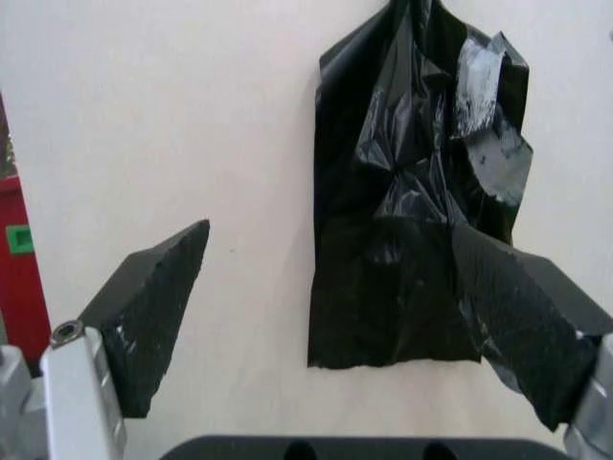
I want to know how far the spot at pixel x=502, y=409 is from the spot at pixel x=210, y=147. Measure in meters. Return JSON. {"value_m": 0.668}
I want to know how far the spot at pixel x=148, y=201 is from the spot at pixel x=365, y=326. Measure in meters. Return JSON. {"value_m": 0.359}
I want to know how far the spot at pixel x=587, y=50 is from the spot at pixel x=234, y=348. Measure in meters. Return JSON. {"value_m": 0.679}
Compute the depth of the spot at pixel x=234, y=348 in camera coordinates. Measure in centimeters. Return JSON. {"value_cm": 50.8}
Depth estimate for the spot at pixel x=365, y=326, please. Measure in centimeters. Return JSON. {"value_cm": 50.3}
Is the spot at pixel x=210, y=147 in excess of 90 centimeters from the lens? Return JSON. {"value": false}
